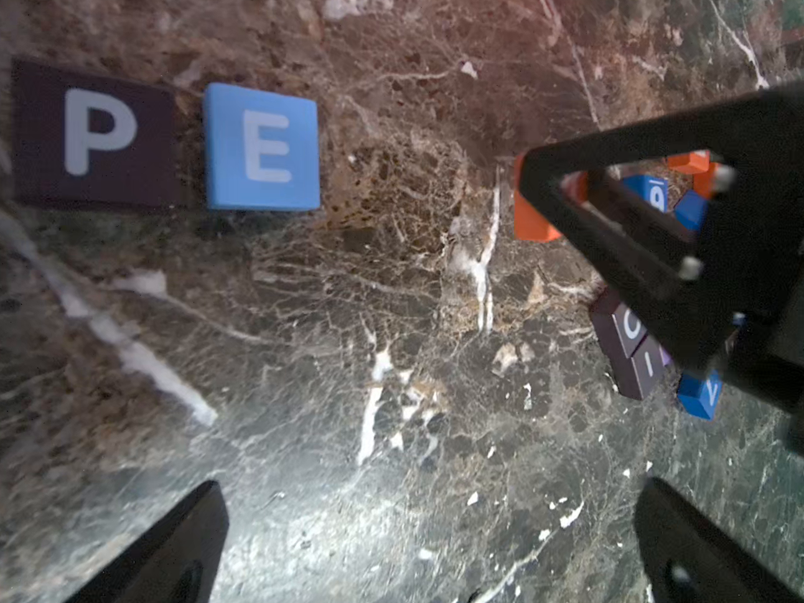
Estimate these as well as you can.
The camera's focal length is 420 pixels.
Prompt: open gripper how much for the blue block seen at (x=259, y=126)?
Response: About 3.0 cm.

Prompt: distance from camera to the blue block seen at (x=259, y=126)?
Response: About 11.6 cm.

